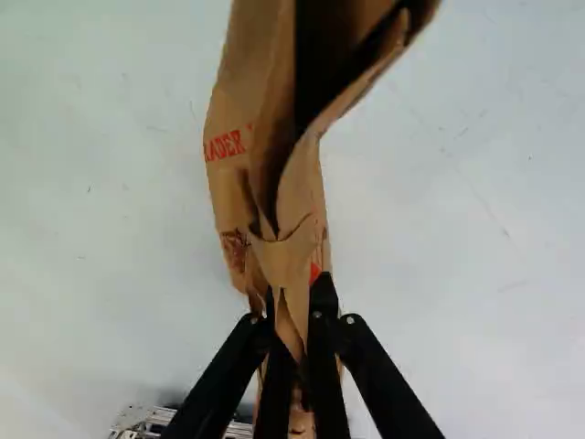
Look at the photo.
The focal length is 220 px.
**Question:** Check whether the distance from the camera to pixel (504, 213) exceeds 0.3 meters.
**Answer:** Yes.

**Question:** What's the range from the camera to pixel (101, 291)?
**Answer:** Looks like 45.5 centimeters.

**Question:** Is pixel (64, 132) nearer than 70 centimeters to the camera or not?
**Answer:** Yes.

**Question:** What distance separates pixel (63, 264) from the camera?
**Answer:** Roughly 44.0 centimeters.

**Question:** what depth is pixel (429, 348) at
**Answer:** The camera is 50.9 centimeters from pixel (429, 348).

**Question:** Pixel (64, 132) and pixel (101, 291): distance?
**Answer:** About 31.7 centimeters, straight-line.

